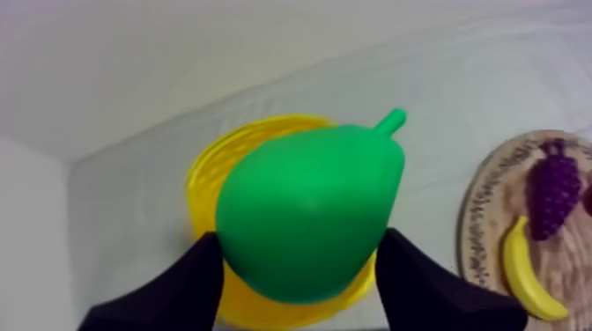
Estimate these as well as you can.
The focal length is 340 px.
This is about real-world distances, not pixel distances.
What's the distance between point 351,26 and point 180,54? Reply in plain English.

Best guess: 253 mm.

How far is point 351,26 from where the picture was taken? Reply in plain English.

About 471 mm from the camera.

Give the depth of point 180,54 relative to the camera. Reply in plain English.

Its depth is about 442 mm.

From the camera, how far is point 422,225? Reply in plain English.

I'd estimate 430 mm.

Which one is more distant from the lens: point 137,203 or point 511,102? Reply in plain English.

Looks like point 137,203.

